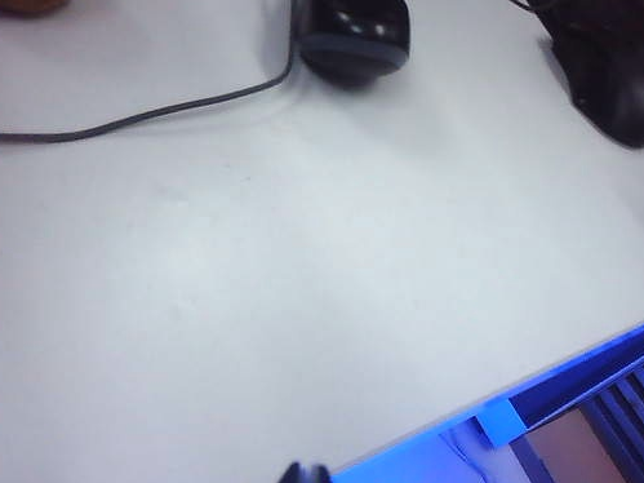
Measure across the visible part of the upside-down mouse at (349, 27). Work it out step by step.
Actual size ≈ 5.3 cm
Edges: (301, 21), (409, 36)
Apparent size = √((409 − 301)² + (36 − 21)²) = 109 px
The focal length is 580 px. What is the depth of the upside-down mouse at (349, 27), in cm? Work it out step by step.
Distance from the camera = focal length × actual size ÷ apparent size = 580 × 5.3 ÷ 109 = 28.2 cm
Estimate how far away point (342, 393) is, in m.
0.204
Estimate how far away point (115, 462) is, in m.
0.163
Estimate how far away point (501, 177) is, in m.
0.320
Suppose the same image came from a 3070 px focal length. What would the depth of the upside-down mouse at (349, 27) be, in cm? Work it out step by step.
Distance from the camera = focal length × actual size ÷ apparent size = 3070 × 5.3 ÷ 109 = 149.3 cm
